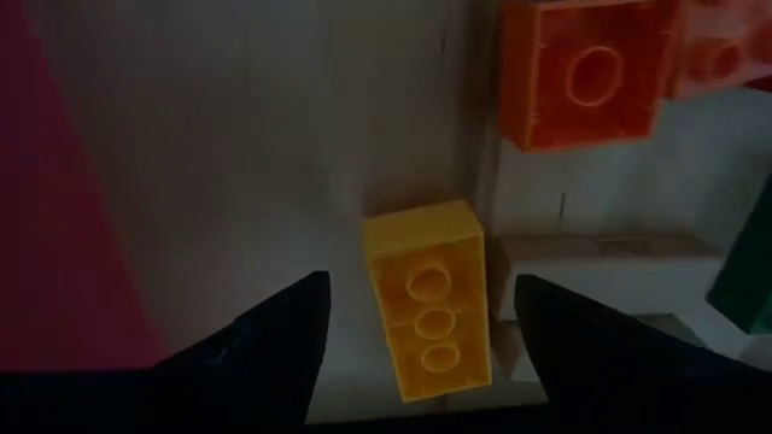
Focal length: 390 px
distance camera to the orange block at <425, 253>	11 centimeters.
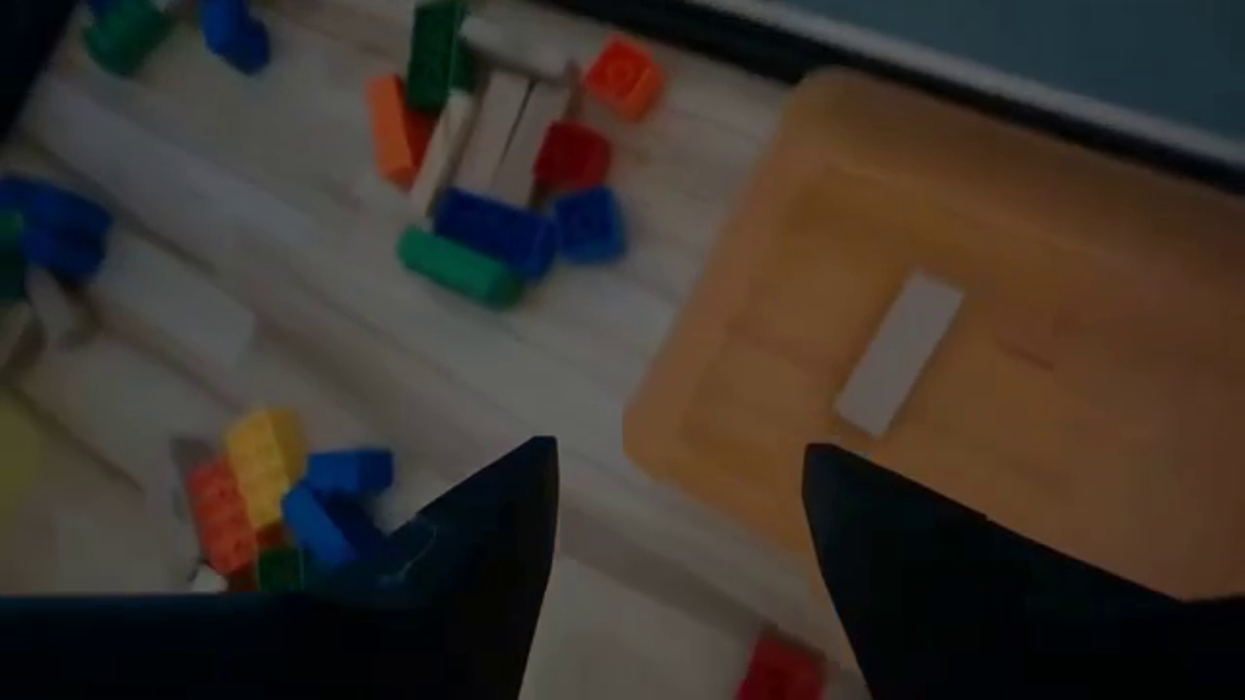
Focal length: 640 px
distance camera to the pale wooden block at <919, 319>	29 centimeters.
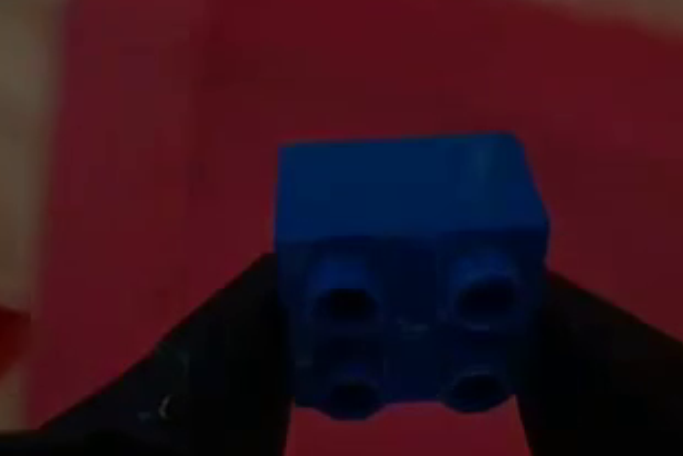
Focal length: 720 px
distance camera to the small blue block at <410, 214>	8 centimeters.
